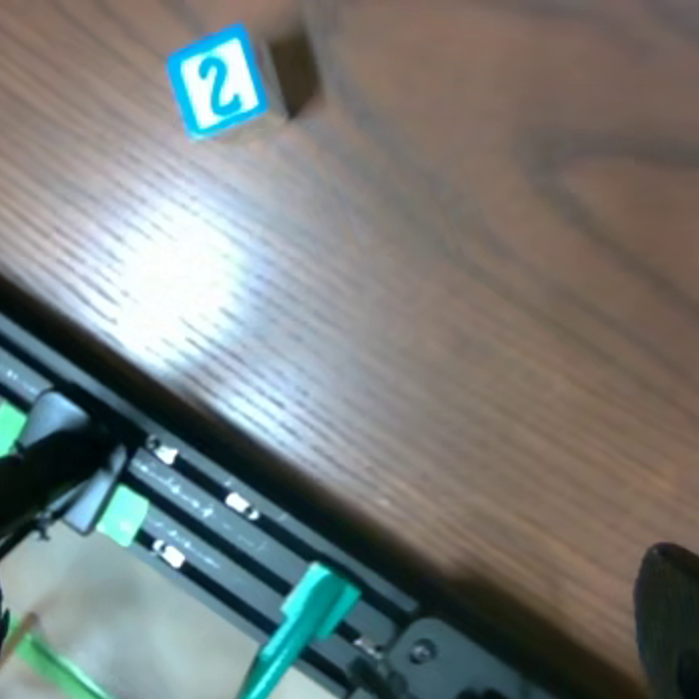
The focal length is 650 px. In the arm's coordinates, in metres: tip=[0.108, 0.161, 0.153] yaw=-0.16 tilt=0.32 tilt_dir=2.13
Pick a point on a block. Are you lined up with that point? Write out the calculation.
Block: at (221, 71)
Where the gripper would land: (401, 367)
Gap right in the picture ≈ -0.060 m
Gap up in the picture ≈ 0.105 m
Picture right, in the arm's axes = (cos(yaw), sin(yaw)) = (cos(-0.16), sin(-0.16)) = (0.987, -0.159)
Picture up, in the arm's axes = (-sin(yaw), cos(yaw)) = (0.159, 0.987)
Move = gap right · picture right + gap up · picture up = -0.060 · (0.987, -0.159) + 0.105 · (0.159, 0.987) = (-0.043, 0.113) m
Target = tip + move = (0.108, 0.161) + (-0.043, 0.113) = (0.065, 0.274) m
Length of the move = √((-0.043)² + 0.113²) = 0.121 m
Lined up (within 0.02 m)? 0.121 ≥ 0.02, so no
